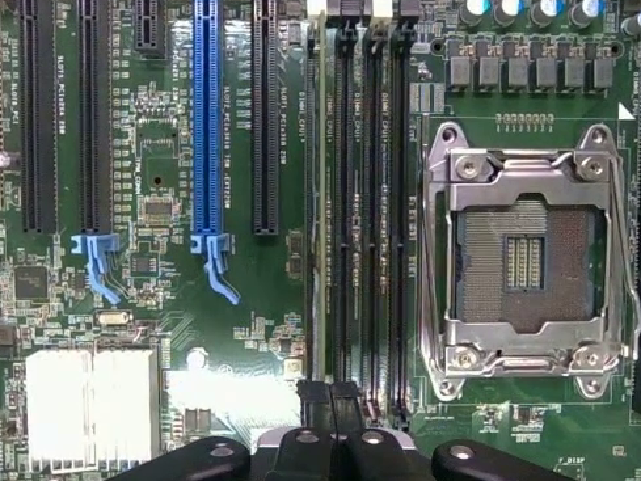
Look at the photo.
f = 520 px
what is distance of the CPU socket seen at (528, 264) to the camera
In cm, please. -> 19.3 centimeters
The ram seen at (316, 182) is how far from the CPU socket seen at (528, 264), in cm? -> 8.5 centimeters
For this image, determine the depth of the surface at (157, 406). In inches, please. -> 7.5 inches
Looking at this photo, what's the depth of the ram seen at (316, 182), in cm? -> 19.1 centimeters
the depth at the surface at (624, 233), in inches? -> 7.5 inches
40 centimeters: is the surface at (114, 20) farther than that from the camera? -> no
